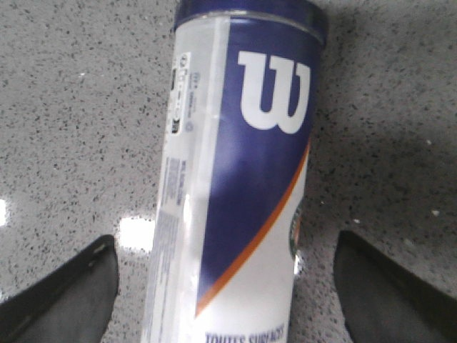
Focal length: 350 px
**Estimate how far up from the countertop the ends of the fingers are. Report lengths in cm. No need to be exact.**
10 cm

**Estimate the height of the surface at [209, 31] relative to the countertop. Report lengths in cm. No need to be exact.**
7 cm

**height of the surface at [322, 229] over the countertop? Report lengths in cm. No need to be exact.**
0 cm

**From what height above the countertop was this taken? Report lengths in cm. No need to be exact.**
22 cm

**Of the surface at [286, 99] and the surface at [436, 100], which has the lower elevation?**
the surface at [436, 100]

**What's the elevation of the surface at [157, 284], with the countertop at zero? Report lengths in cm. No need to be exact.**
7 cm

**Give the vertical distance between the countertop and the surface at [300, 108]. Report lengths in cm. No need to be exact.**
6 cm

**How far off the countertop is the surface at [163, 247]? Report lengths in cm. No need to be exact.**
7 cm

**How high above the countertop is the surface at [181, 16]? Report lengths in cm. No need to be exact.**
7 cm

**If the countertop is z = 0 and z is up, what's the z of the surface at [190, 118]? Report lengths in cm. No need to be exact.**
7 cm

